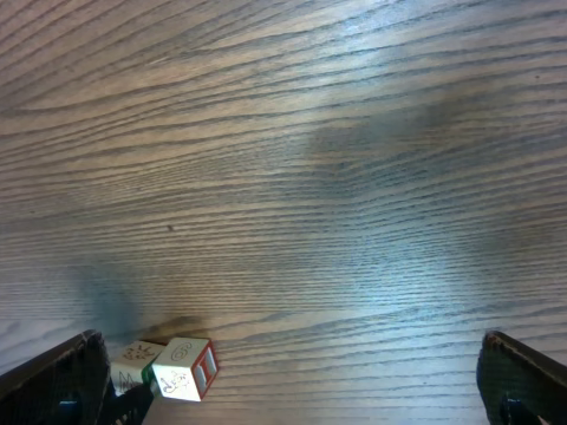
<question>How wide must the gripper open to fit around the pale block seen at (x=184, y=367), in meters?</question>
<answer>0.047</answer>
